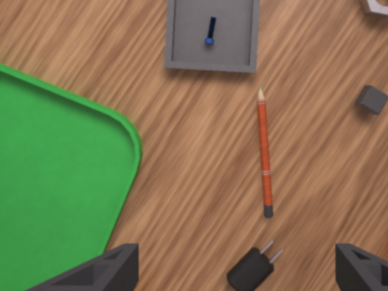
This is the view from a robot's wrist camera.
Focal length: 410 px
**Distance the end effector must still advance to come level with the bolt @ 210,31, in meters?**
0.259 m

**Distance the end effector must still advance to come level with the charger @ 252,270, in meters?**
0.257 m

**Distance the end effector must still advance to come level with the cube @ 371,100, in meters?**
0.255 m

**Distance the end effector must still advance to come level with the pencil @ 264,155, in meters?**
0.265 m

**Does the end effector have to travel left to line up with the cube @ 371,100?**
no

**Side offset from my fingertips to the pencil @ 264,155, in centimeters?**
2.7 cm right

